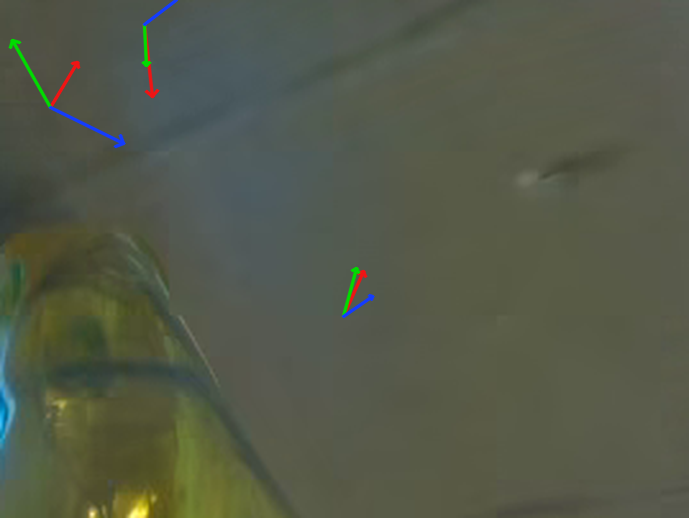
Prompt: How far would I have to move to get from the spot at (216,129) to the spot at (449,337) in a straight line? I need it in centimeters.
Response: approximately 8.5cm

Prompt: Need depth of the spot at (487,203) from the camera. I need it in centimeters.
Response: approximately 21.7cm

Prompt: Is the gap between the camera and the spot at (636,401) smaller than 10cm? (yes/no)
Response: no

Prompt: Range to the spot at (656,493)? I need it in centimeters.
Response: approximately 24.3cm

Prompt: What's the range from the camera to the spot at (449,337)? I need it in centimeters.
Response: approximately 23.6cm

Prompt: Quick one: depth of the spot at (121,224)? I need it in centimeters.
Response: approximately 24.5cm

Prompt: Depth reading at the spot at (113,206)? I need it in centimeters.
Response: approximately 24.2cm

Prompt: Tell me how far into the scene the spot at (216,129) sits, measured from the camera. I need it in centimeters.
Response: approximately 22.4cm

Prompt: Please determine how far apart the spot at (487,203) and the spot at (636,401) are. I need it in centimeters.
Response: approximately 6.5cm

